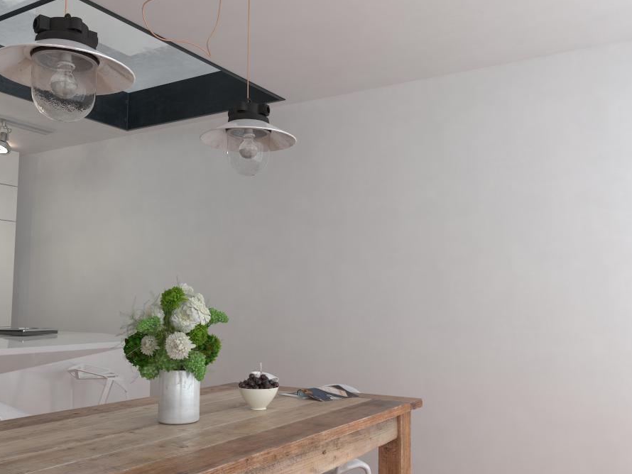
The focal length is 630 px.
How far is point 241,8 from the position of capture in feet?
9.85

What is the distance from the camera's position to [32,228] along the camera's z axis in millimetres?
5792

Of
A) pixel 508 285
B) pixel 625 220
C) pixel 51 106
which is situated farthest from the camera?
pixel 508 285

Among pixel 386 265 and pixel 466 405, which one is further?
pixel 386 265

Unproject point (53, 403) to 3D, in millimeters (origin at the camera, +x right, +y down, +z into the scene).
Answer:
(-1512, 960, 3607)

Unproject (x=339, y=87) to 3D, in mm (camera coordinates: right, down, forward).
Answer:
(149, -963, 4076)

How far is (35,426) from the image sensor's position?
6.28 feet

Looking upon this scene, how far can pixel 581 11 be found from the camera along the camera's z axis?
3.02 m

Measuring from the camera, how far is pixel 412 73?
3.82m

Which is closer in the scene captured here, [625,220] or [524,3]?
[524,3]

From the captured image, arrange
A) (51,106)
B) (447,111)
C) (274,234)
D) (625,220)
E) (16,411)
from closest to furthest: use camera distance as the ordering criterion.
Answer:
(51,106) < (16,411) < (625,220) < (447,111) < (274,234)

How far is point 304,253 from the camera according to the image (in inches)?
167

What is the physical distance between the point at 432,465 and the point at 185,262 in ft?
7.60

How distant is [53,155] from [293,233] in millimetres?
2746

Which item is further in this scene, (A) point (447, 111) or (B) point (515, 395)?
(A) point (447, 111)

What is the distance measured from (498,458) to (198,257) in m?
2.52

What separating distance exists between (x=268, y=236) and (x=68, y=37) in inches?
110

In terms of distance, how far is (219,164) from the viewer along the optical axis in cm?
470

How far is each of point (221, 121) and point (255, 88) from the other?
1.51 feet

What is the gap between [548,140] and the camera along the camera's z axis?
3492mm

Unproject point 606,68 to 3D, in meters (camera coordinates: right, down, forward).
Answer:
(1.55, -0.90, 3.37)

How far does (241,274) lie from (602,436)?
2.50 meters

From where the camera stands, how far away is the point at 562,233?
3.40 m
